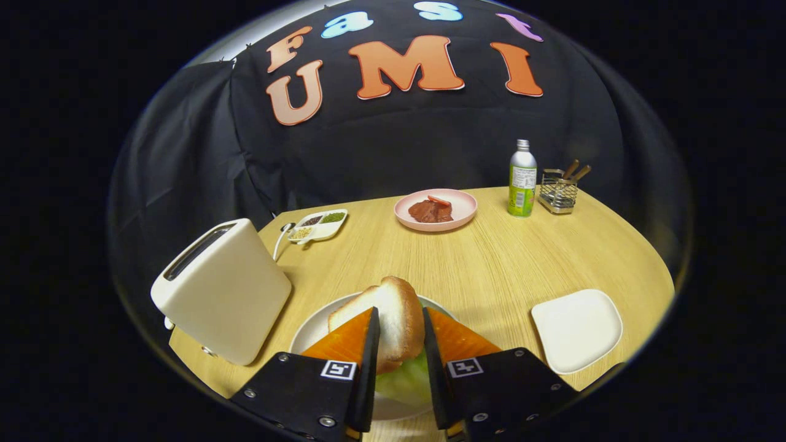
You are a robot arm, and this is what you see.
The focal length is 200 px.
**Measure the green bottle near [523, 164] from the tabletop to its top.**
197 mm.

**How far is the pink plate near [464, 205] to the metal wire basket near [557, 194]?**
258 mm.

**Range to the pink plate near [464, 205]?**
512 mm.

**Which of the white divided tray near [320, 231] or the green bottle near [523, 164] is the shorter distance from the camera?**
The green bottle.

